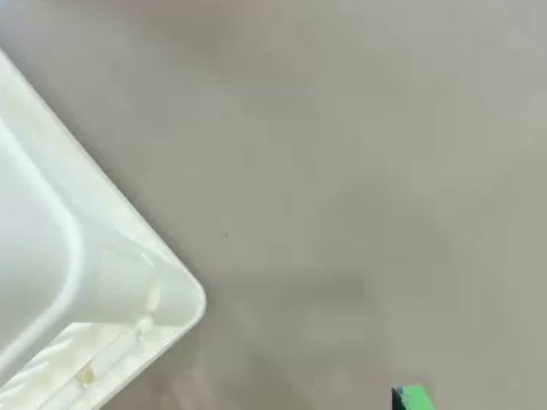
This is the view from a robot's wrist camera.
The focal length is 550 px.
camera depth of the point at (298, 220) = 11 in
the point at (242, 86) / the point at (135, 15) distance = 3 in
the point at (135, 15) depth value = 12 in
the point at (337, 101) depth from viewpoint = 11 in
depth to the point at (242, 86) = 11 in
